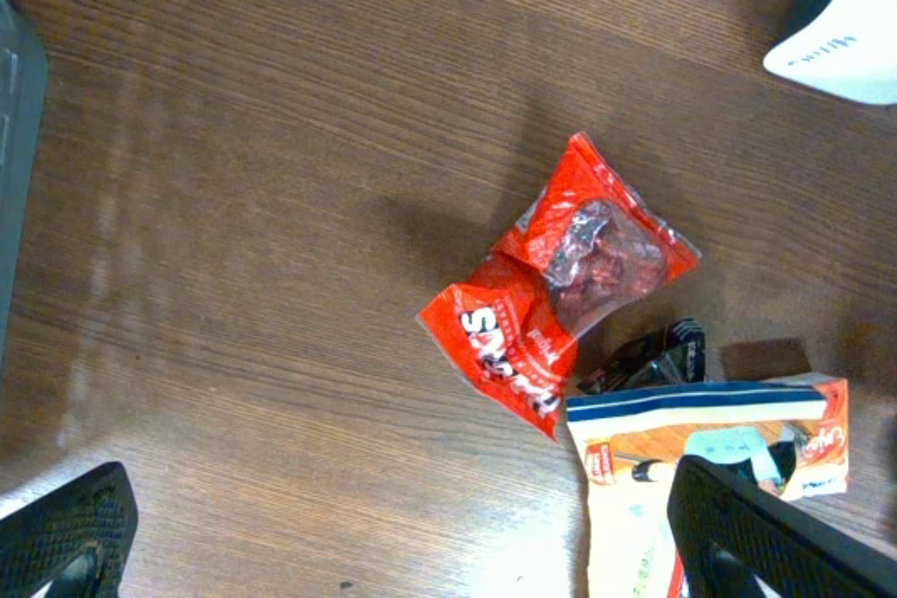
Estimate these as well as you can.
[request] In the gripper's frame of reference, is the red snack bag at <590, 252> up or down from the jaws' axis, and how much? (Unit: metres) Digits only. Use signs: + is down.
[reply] 0.041
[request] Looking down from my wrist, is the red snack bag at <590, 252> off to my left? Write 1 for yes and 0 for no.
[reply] 0
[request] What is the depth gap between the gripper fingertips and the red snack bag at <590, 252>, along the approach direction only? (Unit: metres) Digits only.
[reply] 0.217
